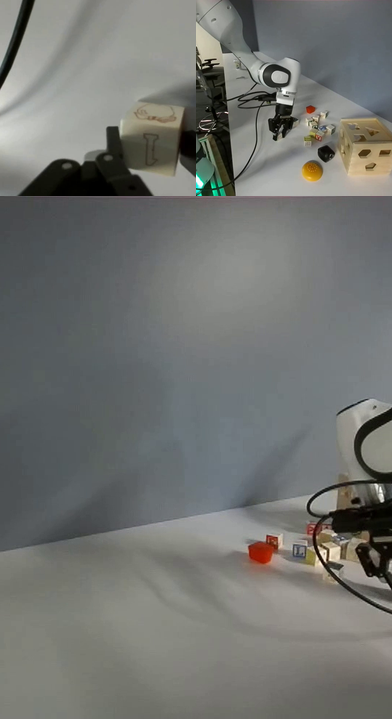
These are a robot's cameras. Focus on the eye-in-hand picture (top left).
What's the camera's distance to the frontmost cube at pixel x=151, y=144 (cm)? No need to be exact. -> Maybe 14 centimetres.
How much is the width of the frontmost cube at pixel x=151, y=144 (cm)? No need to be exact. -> Roughly 3 centimetres.
